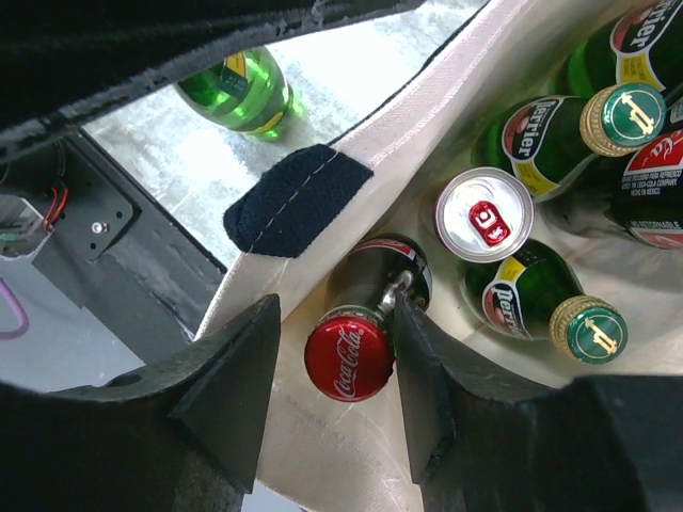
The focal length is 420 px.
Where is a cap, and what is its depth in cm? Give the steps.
Pixel: (589, 331)
Edges: (574, 359), (604, 300)
Apparent size = √((604 − 574)² + (359 − 300)²) = 66 px
Physical size ≈ 2.8 cm
Depth = focal length × physical size ÷ apparent size = 420 × 2.8 ÷ 66 = 17.8 cm
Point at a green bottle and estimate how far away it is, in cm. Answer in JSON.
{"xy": [527, 296], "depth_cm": 22.4}
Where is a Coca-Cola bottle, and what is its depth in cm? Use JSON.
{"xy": [349, 349], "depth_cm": 13.5}
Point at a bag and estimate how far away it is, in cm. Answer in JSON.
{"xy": [428, 128], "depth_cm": 12.8}
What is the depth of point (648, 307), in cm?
23.6
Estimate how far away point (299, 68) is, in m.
0.36
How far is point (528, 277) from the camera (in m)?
0.23
